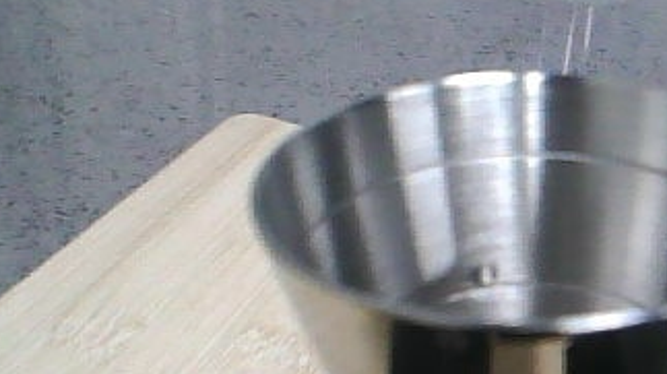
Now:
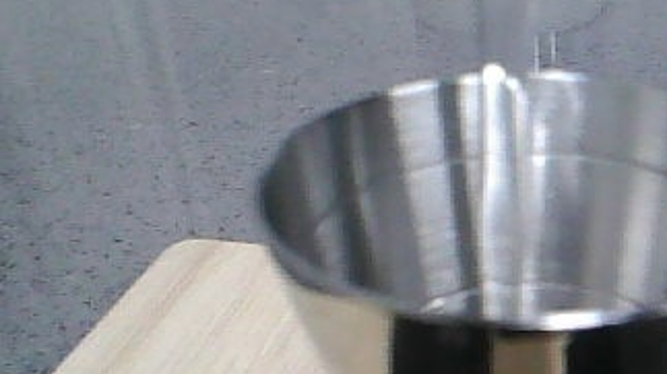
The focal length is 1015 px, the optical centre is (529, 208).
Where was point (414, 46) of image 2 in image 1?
out of view
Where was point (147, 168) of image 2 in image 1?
[206, 47]
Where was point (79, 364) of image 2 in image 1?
[138, 205]
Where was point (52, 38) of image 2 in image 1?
out of view
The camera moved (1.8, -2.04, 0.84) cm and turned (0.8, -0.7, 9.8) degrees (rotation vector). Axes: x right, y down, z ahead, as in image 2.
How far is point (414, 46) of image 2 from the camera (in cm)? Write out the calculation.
Same point in image 1: out of view, so can't triangulate
Estimated depth ~ 52.4 cm
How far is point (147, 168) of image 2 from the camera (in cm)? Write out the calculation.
Same point in image 1: (206, 47)
Lens distortion: small
Corrected for the turn = (206, 47) rotated by (-0.8, 0.7, -9.8) degrees = (199, 118)
Disparity in x = 199 - 147 = 52 px
Pixels from centre = 199 - 529 = -330 px
Depth = (focal length * move right - pixels from centre * move ahead) / disparity = (1015 * 1.8 - (-330) * 0.84) / 52 = (1827 - (-277.2)) / 52 = 2104.2 / 52 = 40.5 cm
